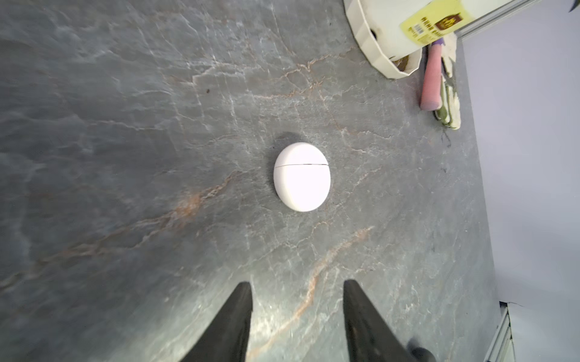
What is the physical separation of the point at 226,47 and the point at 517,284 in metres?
0.817

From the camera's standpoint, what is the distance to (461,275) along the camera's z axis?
14.48 inches

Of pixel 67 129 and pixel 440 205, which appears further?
pixel 440 205

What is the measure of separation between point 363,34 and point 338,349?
301 millimetres

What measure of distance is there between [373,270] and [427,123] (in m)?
0.265

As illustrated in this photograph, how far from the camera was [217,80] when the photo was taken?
139 mm

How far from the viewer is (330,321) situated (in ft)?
0.574

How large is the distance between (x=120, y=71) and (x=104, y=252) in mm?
87

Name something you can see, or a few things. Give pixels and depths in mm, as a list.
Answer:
- closed white case (302, 177): 148 mm

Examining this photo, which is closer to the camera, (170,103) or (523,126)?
(170,103)

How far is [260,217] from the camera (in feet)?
0.483

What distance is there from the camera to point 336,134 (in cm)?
20.5

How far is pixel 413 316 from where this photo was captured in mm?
255

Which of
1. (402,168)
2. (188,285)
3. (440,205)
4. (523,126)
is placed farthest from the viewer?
(523,126)

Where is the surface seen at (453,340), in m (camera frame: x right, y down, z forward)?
(0.253, 0.239, 0.319)

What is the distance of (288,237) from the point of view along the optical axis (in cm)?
15.9

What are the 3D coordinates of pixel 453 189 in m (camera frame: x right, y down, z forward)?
(0.309, 0.019, 0.390)

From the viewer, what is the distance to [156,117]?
11.6 cm
